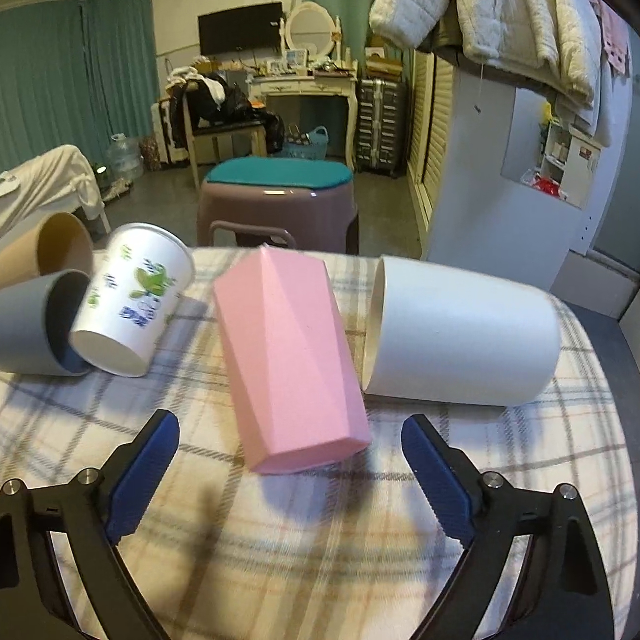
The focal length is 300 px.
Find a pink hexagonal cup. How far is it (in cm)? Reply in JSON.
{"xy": [292, 376], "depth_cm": 11.2}
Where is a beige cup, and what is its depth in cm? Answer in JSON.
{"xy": [60, 243], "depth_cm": 22.2}
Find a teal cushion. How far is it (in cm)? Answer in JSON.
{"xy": [257, 172], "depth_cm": 57.7}
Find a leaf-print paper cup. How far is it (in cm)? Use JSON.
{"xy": [142, 278], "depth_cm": 16.2}
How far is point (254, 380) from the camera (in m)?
0.12
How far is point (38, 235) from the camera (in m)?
0.18
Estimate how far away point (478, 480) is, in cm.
6.7
